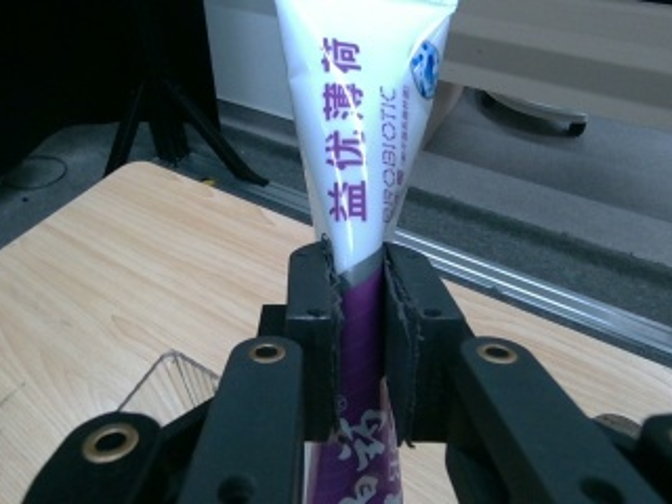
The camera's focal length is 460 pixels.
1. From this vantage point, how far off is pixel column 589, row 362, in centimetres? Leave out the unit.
36.4
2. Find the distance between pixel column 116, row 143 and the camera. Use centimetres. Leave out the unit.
137.0
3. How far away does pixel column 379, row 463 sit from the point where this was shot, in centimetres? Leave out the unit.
9.5
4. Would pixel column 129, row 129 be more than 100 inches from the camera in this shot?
No
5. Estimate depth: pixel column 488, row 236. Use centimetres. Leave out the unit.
130.9
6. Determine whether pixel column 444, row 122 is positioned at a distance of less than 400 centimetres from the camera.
Yes
